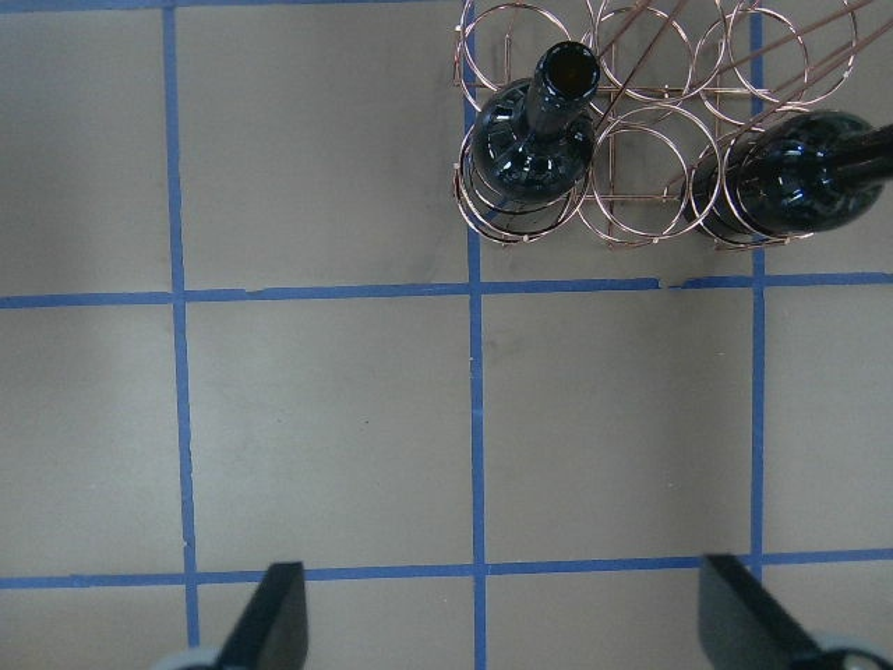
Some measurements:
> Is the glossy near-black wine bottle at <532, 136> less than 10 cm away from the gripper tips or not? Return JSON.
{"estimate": false}
